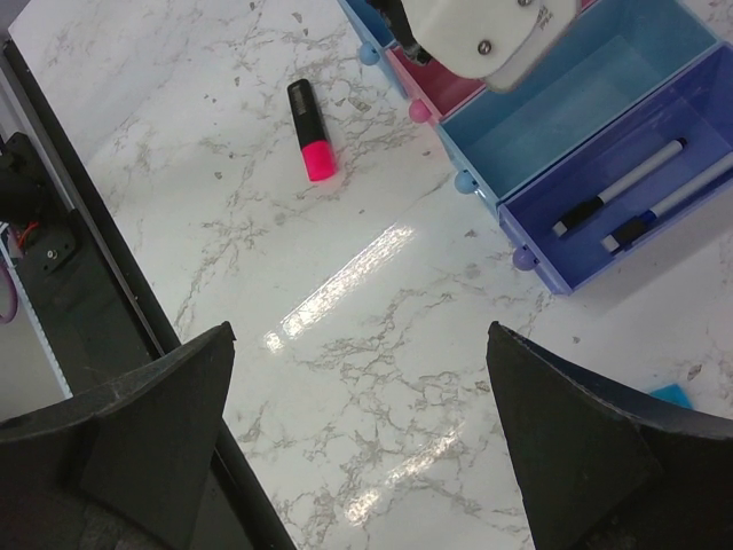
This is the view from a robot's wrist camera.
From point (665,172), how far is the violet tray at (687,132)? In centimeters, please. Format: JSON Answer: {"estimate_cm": 3.4}
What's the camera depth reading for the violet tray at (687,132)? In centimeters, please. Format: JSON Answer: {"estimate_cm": 33.5}
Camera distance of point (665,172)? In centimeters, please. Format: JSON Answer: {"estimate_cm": 33.7}
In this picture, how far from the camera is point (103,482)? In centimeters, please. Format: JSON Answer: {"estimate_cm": 7.6}
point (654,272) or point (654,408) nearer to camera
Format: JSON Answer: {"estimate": "point (654,408)"}
